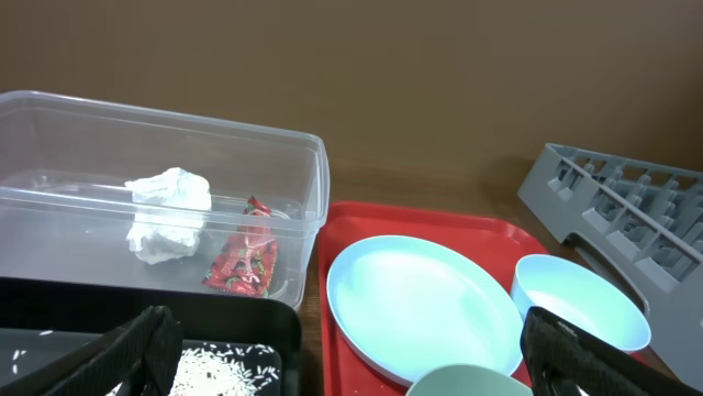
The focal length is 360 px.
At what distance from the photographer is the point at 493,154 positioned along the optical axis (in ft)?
2.173

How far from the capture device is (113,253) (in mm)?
325

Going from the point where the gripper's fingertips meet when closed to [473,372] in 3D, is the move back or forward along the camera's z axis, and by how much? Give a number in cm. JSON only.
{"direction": "forward", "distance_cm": 14.8}

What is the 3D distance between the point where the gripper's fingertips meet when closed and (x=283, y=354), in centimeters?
20.4

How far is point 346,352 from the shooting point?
29.0cm

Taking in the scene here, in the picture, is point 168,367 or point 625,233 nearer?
point 168,367

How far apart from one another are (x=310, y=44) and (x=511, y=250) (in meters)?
0.411

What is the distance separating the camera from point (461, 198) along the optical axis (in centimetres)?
59.3

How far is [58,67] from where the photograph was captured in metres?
0.511

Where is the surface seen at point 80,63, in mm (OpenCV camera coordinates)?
(-395, -197, 512)

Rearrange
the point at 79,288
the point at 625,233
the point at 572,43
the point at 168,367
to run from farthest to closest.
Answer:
the point at 572,43
the point at 625,233
the point at 79,288
the point at 168,367

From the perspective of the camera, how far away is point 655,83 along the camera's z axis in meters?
0.621

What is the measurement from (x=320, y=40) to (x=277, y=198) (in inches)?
10.13

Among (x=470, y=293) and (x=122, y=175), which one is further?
(x=122, y=175)

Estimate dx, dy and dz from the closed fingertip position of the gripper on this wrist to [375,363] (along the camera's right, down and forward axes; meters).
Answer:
(0.018, 0.091, 0.174)

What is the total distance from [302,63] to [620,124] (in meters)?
0.590

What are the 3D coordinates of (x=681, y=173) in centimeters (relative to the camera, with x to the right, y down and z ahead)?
(59.6, -4.7, 63.9)

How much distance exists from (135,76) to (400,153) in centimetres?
43.7

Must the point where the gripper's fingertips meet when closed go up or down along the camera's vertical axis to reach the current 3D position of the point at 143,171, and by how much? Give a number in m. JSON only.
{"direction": "up", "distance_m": 0.065}

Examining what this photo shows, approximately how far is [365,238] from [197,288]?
19.8 cm

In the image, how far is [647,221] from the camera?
0.401m

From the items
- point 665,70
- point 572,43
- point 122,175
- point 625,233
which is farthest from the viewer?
point 665,70

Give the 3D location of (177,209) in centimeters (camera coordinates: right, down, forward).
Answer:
(-13.2, 0.8, 26.8)

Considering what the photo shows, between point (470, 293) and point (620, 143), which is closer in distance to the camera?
point (470, 293)

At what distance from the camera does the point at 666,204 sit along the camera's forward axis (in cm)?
60.4

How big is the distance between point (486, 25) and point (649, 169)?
40.7cm

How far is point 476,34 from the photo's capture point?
550 millimetres
